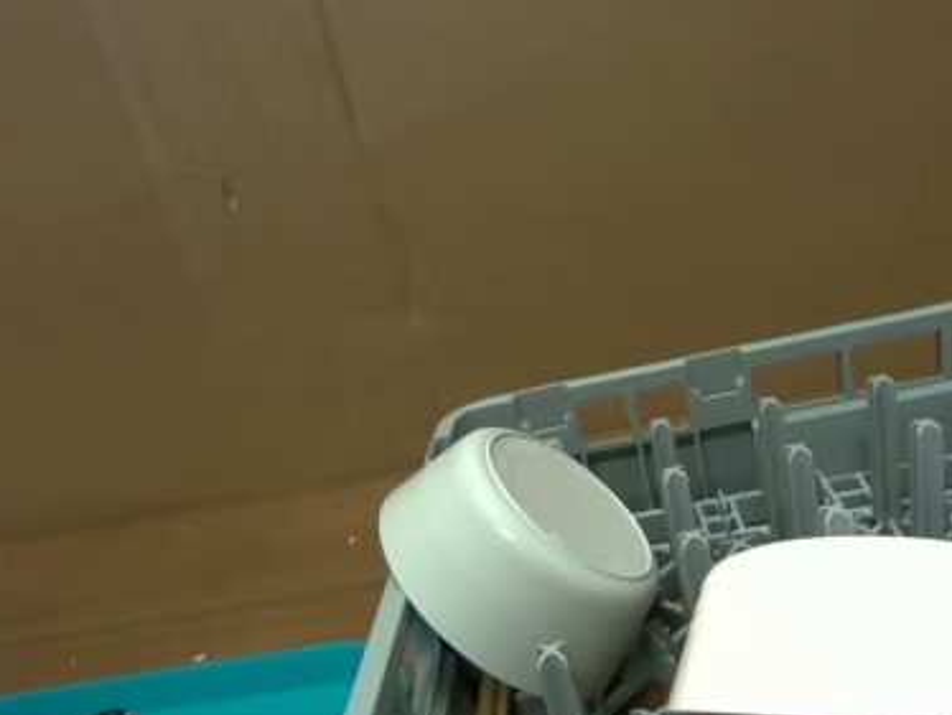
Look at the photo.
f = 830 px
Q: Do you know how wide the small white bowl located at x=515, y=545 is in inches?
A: 4.1 inches
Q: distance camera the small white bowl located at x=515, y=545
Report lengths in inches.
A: 11.4 inches
